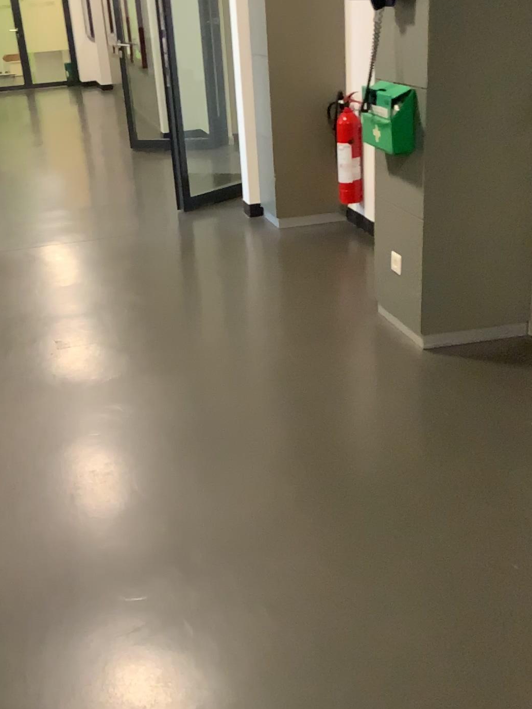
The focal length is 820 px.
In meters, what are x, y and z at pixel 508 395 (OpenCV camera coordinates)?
(0.91, 0.16, 3.13)

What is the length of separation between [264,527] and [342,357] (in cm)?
121

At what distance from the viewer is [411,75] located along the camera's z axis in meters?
3.23

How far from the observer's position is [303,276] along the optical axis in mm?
4460

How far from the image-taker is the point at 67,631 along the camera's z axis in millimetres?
2100

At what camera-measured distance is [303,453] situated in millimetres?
2829

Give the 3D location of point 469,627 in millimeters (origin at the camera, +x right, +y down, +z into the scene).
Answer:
(498, 668, 2042)

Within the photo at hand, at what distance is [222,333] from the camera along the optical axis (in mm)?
3815

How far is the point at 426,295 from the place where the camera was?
3419 mm

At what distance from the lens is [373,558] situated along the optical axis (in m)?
2.30

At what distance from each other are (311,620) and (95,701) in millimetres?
558

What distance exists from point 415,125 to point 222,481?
159cm

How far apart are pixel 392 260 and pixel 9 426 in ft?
5.88

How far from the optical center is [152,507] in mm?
2585

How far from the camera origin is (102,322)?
403 centimetres

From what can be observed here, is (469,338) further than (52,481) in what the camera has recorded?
Yes

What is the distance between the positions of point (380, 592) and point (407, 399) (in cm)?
109

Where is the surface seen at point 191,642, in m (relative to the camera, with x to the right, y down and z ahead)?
(-0.18, 0.71, 2.04)

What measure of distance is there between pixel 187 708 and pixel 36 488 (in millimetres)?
1096
